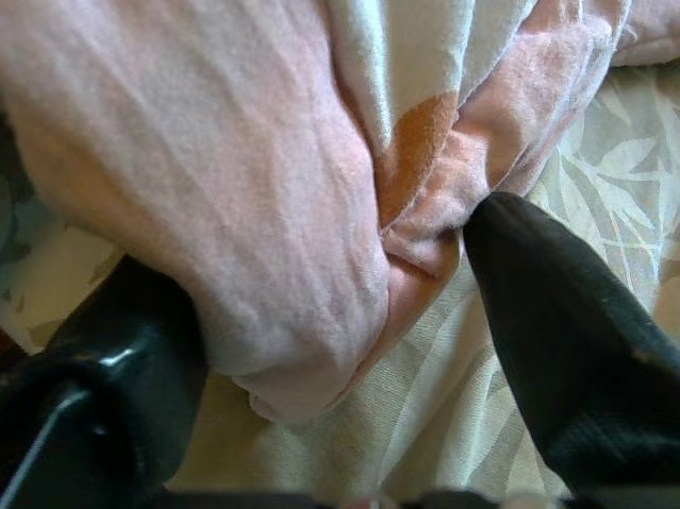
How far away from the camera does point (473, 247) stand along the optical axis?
9.4 centimetres

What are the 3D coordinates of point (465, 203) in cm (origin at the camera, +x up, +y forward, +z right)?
(1.0, 8.7, 2.6)

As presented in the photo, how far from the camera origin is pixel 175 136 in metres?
0.051

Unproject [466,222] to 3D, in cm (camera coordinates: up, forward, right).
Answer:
(0.7, 9.4, 2.8)

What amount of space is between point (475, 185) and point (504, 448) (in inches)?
3.24

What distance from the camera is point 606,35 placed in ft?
0.326

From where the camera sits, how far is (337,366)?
0.077m

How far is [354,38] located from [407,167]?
0.023 metres

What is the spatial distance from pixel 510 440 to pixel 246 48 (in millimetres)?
123

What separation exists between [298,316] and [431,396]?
0.077 m

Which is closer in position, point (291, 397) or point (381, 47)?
point (381, 47)

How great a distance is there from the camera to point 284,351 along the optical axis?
66mm

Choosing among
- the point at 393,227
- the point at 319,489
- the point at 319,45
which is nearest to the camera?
the point at 319,45

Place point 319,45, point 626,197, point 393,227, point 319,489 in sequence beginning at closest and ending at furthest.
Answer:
1. point 319,45
2. point 393,227
3. point 319,489
4. point 626,197

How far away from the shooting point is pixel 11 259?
10.4 cm

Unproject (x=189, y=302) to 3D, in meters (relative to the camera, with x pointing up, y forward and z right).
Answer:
(-0.007, 0.060, -0.021)

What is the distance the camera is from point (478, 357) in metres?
0.127

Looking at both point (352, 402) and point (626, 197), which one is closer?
point (352, 402)

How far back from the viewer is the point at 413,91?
7.0cm

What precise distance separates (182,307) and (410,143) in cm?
4.5

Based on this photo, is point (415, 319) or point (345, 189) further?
point (415, 319)

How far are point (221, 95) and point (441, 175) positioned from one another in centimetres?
4.6

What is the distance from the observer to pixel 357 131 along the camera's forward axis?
0.220 feet
